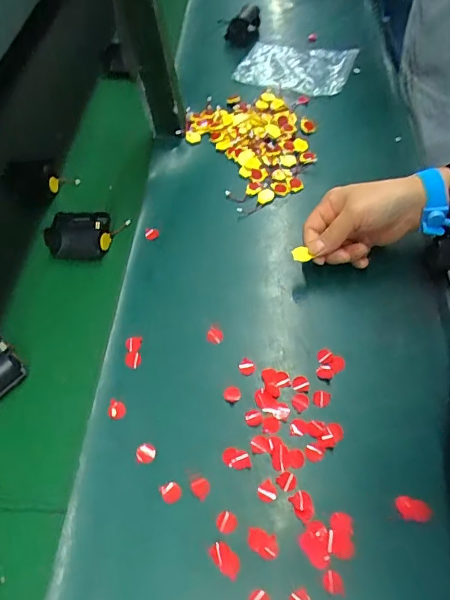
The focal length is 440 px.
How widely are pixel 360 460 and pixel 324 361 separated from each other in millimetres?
97

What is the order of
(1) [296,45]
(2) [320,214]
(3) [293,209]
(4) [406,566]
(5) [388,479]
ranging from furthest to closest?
(1) [296,45]
(3) [293,209]
(2) [320,214]
(5) [388,479]
(4) [406,566]

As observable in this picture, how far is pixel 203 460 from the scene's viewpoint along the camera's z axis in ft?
1.254

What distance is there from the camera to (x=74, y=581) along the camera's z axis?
12.99 inches

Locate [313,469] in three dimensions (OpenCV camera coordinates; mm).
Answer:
(76, 146, 371)

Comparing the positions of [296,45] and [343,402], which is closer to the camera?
[343,402]

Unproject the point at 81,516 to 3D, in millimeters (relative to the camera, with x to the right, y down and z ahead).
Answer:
(-117, 178, 357)

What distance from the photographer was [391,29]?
0.927 metres

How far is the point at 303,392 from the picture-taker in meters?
0.412

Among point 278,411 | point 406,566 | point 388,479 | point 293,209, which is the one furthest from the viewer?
point 293,209

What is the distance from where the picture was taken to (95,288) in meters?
0.542

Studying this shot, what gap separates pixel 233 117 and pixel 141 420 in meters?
0.454

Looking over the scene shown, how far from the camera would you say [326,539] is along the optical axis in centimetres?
34.0

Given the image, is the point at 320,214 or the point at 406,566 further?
the point at 320,214

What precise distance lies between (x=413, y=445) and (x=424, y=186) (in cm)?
25.0

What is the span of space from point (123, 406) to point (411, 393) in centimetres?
26.9

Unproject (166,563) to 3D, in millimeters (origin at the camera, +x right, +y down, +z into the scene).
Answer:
(-45, 205, 336)

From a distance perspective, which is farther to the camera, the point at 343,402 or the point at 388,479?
the point at 343,402

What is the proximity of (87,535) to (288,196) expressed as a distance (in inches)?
17.05

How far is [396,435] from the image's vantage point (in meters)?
0.377

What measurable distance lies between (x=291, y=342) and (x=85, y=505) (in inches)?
9.38

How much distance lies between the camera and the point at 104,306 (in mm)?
538

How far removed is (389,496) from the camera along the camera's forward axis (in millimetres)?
352
